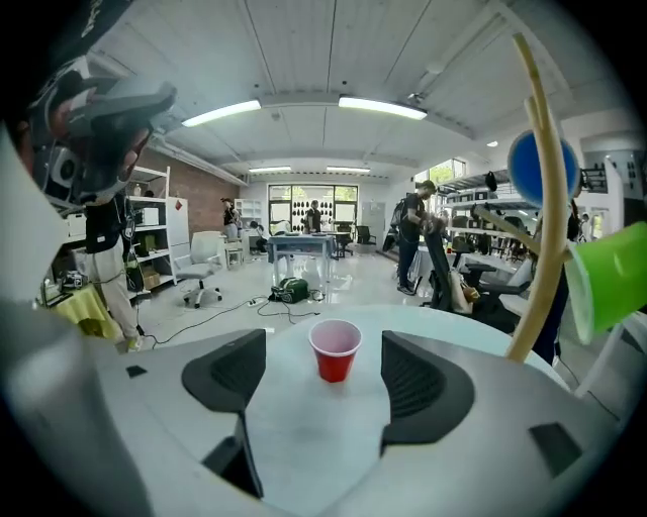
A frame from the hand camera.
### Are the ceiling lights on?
Yes, they are lit

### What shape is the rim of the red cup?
Round

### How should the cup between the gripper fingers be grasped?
Gently by its sides, without crushing it

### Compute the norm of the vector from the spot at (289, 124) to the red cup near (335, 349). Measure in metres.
The spot at (289, 124) and the red cup near (335, 349) are 3.44 m apart.

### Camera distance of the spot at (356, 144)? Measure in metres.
The estimated depth of the spot at (356, 144) from the camera is 3.04 m.

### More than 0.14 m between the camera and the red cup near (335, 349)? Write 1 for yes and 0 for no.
1

